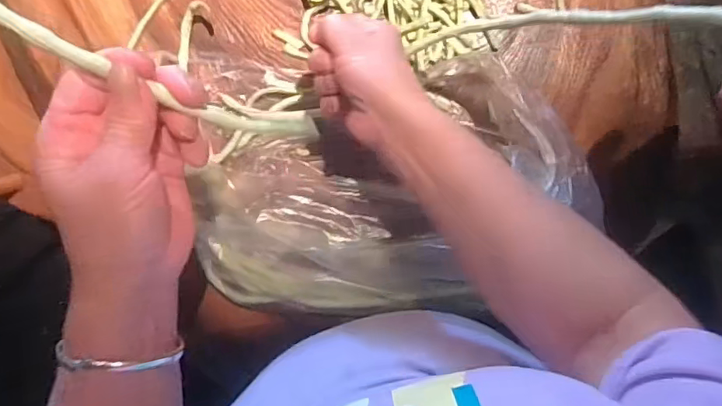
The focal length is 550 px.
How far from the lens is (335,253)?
0.450 metres

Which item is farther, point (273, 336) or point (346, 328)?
point (273, 336)

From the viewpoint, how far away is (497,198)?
0.324 m

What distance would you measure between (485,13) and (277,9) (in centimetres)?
19.3

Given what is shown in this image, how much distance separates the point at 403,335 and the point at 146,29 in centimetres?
35.0

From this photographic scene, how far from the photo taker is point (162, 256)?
271mm

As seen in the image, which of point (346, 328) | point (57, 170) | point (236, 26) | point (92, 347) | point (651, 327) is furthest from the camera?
point (236, 26)

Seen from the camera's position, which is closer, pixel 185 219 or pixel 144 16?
pixel 185 219

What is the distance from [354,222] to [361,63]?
0.152 metres

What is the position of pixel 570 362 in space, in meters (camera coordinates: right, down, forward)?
(0.121, 0.092, 0.318)

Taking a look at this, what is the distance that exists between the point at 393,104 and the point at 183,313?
0.993 feet

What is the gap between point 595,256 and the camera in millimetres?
305

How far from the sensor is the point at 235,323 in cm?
51.7

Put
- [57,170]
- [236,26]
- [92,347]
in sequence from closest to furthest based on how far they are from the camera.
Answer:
[57,170], [92,347], [236,26]

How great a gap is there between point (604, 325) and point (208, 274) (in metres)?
0.322

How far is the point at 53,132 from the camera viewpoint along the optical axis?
9.81 inches

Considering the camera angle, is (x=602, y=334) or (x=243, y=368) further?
(x=243, y=368)

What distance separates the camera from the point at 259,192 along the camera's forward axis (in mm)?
504

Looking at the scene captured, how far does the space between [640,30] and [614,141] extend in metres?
0.108

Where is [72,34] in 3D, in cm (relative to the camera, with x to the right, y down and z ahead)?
(-25.9, -15.1, 49.7)

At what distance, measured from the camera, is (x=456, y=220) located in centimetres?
34.0

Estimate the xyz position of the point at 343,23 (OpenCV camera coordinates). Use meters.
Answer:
(-0.012, -0.122, 0.368)

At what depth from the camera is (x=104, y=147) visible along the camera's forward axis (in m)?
0.246
